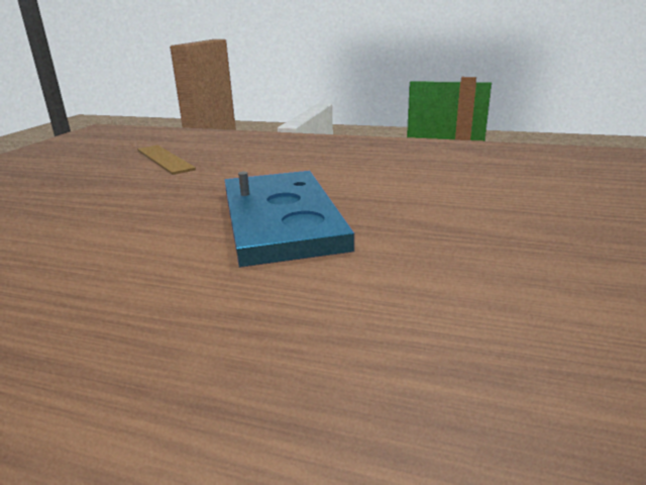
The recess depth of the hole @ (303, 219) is 0.3 cm.
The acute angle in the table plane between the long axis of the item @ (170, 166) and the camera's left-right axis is 55 deg.
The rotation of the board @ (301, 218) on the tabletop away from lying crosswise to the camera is 77 deg.
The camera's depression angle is 26 deg.
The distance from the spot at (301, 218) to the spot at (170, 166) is 25.8 cm.
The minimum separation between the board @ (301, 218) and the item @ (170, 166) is 10.0 cm.
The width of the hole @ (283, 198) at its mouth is 3.1 cm.
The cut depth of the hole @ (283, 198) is 0.4 cm.
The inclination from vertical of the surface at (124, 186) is 90 deg.
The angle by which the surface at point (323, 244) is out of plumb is 0 deg.
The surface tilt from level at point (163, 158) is 1 deg.
